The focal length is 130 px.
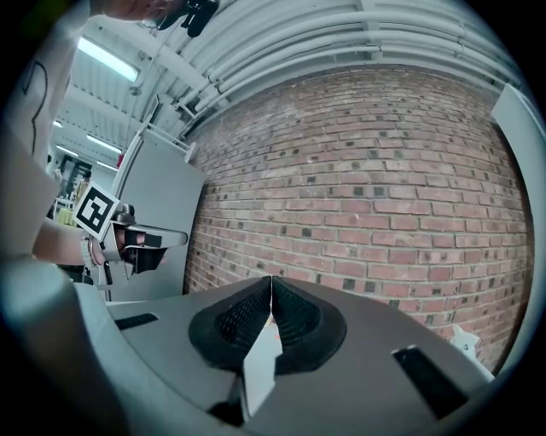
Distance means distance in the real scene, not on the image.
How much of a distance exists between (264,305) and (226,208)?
751 mm

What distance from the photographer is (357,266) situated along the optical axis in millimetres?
389

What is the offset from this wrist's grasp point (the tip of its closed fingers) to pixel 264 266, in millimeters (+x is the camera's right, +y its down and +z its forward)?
(-30, 178, 457)

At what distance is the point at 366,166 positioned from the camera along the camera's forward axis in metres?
0.44

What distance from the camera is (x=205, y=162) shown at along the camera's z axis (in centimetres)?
110.0

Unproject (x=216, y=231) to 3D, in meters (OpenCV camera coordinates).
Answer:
(-0.363, 0.094, 0.780)

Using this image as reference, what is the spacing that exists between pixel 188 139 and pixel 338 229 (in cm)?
242.8

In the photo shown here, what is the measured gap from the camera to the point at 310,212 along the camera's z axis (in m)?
0.52

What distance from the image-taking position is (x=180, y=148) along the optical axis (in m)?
1.12

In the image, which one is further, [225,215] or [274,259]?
[225,215]

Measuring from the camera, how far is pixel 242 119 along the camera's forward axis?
0.97 m

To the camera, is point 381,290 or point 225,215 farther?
point 225,215

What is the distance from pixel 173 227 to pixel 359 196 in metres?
1.01

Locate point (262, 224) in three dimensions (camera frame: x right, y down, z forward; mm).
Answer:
(-52, 38, 621)

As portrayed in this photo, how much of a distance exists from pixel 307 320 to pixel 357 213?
47.6cm

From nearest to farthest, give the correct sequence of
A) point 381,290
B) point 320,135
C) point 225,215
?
point 381,290 → point 320,135 → point 225,215

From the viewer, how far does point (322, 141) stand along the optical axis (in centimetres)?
55.9

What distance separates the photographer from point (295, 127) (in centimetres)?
66.2

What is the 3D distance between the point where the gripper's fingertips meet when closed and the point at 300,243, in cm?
42.6

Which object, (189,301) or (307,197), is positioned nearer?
(189,301)

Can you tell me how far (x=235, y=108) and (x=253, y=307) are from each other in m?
1.69

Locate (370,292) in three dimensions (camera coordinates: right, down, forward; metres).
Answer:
(0.338, 0.264, 0.344)

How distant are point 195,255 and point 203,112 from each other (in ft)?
5.53

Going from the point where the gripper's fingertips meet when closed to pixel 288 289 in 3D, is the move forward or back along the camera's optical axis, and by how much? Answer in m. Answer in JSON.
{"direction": "back", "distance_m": 0.021}

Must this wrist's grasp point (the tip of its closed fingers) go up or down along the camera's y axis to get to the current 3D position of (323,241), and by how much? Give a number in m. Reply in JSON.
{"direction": "down", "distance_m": 0.043}

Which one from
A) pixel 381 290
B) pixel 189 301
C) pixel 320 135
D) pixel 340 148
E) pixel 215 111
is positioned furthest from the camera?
pixel 215 111

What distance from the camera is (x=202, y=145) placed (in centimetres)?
126.7
